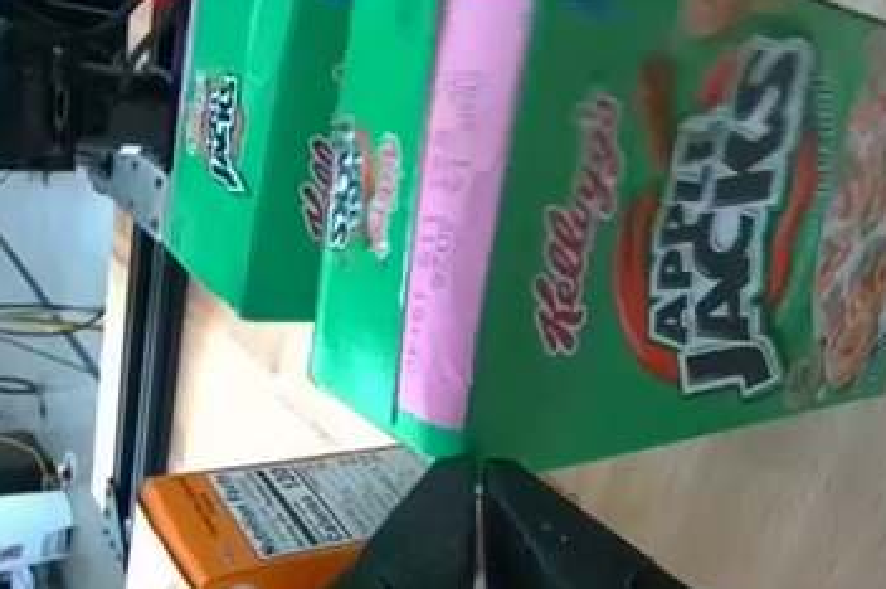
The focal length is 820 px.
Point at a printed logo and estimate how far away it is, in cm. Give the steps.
Position in the image: (212, 132)
Edges: (213, 76), (216, 179)
Size in the image = sqrt((216 - 213)**2 + (179 - 76)**2) = 103 px
Actual size ~ 1.9 cm
Distance = focal length * actual size / size in the image = 820 * 1.9 / 103 = 15.1 cm
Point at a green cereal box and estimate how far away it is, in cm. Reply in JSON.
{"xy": [650, 139], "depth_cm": 10.8}
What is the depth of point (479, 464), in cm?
11.0
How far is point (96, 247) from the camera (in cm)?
342.4
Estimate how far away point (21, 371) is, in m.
4.554
